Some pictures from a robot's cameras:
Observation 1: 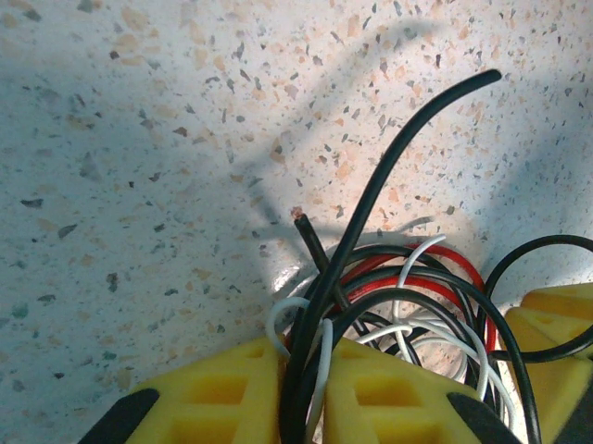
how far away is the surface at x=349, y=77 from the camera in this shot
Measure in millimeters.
92
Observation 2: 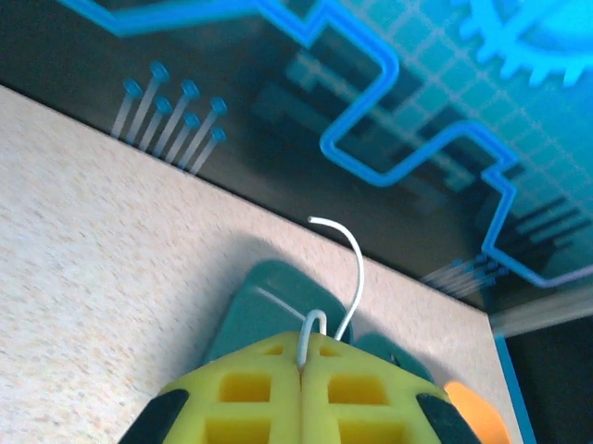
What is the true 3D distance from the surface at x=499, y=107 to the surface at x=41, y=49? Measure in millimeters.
517
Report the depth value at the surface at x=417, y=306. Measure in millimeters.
688
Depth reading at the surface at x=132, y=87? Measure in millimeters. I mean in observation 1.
70
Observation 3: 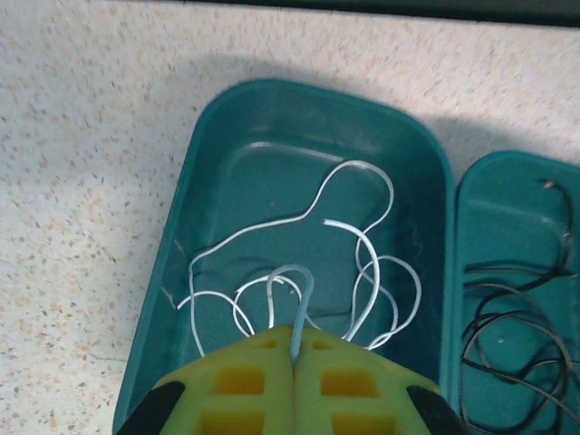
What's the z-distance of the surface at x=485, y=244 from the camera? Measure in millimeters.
285
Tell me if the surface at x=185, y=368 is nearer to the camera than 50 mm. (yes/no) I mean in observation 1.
no
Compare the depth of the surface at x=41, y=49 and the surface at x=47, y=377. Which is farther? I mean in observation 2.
surface at x=41, y=49
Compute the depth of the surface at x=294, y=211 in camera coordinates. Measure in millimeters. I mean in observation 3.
265
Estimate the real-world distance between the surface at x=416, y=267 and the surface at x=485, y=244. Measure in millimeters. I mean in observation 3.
92
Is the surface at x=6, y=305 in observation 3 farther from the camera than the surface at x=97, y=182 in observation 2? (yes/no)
no
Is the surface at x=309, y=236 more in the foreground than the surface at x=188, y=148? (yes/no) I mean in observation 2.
no
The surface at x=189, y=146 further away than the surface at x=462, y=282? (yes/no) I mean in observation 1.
no
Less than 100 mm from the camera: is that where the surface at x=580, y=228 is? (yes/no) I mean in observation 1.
no
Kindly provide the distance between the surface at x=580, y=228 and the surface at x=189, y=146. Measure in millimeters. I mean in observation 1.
182
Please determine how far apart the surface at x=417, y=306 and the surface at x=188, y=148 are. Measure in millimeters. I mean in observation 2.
502
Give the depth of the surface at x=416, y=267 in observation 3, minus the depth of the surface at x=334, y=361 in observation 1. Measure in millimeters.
159
